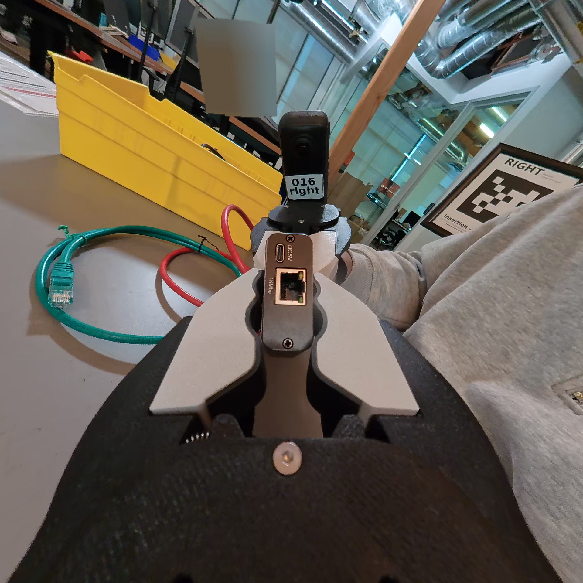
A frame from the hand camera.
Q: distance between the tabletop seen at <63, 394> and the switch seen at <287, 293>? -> 13.8 centimeters
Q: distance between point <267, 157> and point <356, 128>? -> 135.2 centimeters
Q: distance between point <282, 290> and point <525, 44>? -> 433.1 centimeters
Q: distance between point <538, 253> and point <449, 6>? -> 332.8 centimeters
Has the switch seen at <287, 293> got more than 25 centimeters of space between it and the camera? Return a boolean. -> False
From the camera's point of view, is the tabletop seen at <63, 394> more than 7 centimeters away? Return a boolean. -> True
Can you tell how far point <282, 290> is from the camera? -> 10.5 centimeters
